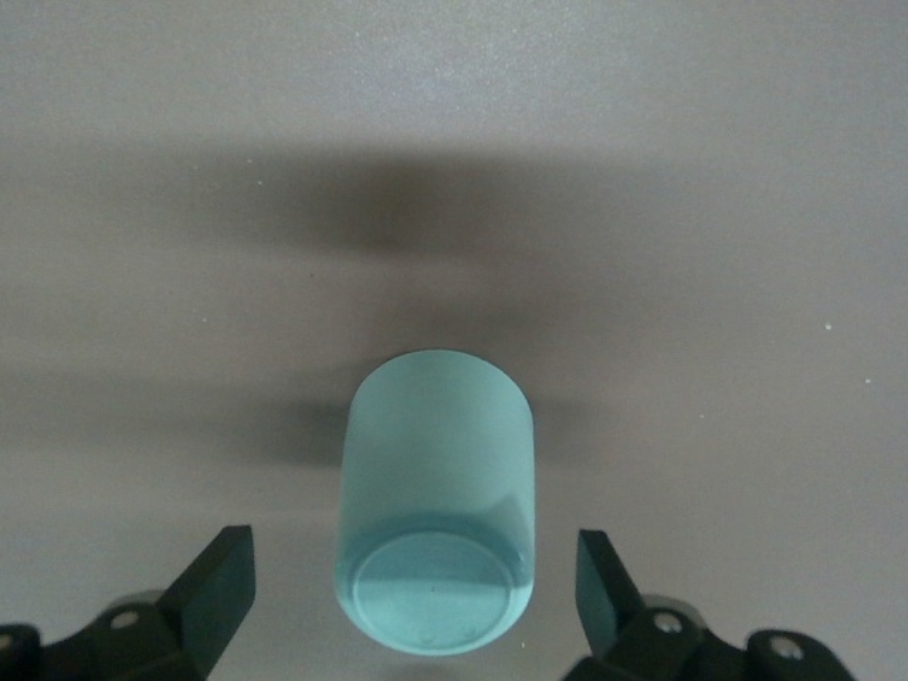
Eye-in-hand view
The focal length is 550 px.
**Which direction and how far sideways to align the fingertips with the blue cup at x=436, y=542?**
0.2in right

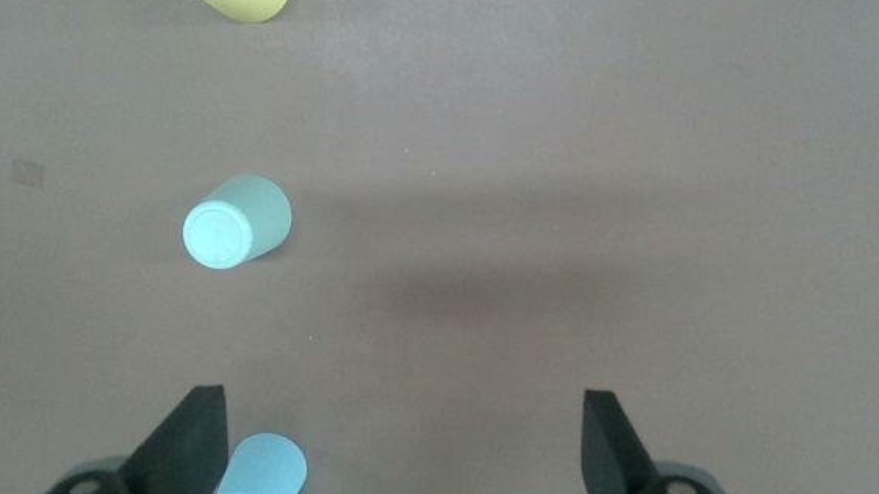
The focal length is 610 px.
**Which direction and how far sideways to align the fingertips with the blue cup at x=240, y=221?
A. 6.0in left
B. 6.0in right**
A. 6.0in left

